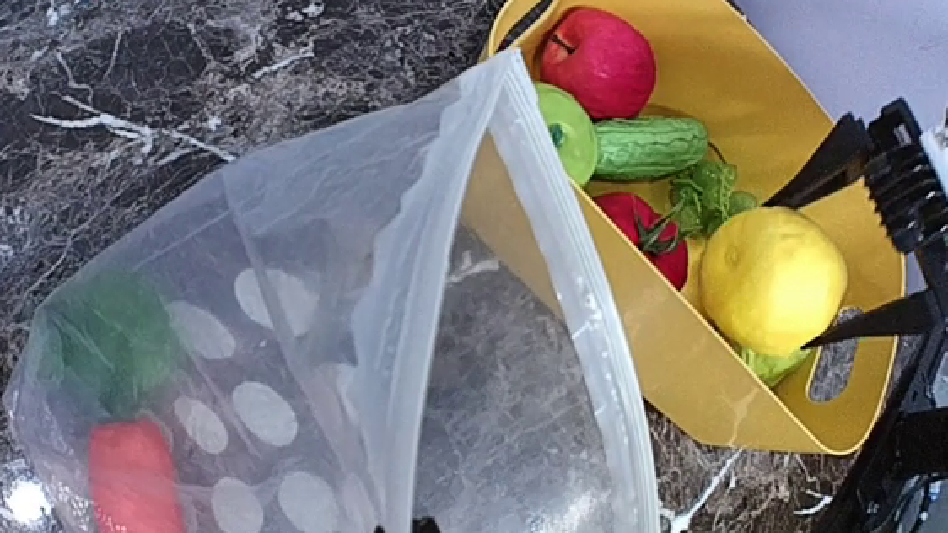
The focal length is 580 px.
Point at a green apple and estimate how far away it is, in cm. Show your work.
Position in the image: (567, 122)
Opposite edges: (554, 86), (590, 175)
Apparent size = sqrt((590 - 554)^2 + (175 - 86)^2) = 96 px
True size: about 5.2 cm
Distance = focal length * true size / apparent size = 580 * 5.2 / 96 = 31.4 cm
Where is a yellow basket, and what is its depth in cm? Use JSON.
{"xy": [721, 73], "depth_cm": 34.6}
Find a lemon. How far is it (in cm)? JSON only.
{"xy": [773, 274], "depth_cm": 23.0}
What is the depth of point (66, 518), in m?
0.233
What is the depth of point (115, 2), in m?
0.332
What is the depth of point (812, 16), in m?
0.499
